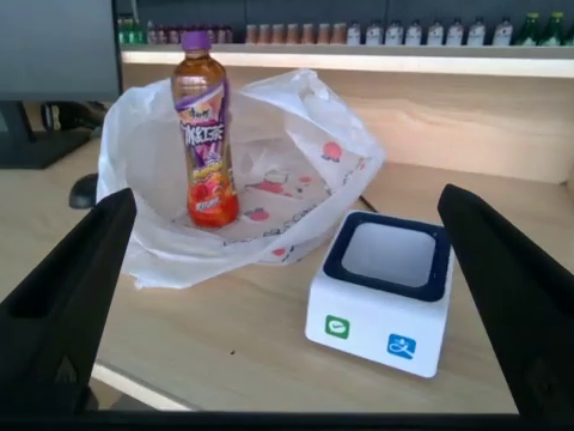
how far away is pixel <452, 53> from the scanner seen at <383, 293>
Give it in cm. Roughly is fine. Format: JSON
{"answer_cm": 36}
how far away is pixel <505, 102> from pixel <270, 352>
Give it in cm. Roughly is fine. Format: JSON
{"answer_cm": 47}
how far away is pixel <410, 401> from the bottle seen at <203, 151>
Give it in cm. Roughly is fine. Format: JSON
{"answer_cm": 31}
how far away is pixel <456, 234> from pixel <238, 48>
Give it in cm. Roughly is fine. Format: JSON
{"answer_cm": 57}
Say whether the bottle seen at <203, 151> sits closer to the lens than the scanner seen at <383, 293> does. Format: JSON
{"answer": false}
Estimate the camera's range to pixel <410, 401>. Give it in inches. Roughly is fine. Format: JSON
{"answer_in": 11}
